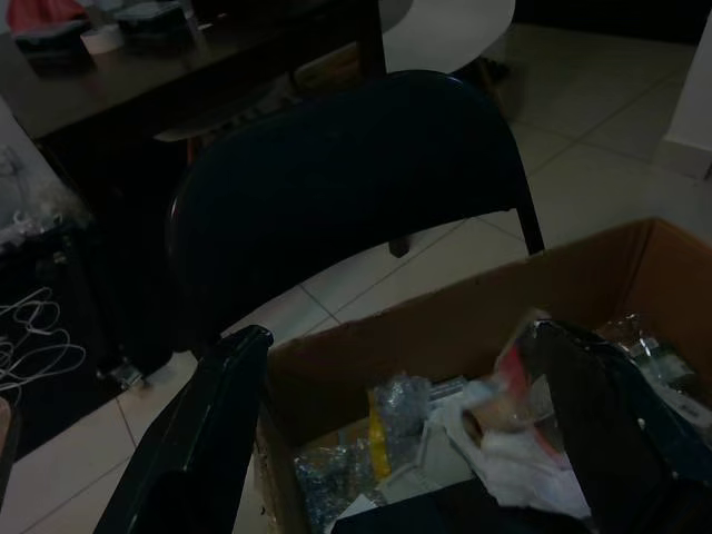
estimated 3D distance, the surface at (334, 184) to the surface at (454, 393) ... 27.2 centimeters
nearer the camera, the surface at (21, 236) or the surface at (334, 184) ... The surface at (334, 184)
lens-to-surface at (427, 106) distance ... 51.1 centimeters
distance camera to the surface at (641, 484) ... 7.0 centimeters
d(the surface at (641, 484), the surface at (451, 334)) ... 44.5 centimeters
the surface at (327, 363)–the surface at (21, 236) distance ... 132.5 centimeters
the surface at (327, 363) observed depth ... 47.4 centimeters
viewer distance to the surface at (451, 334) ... 51.0 centimeters
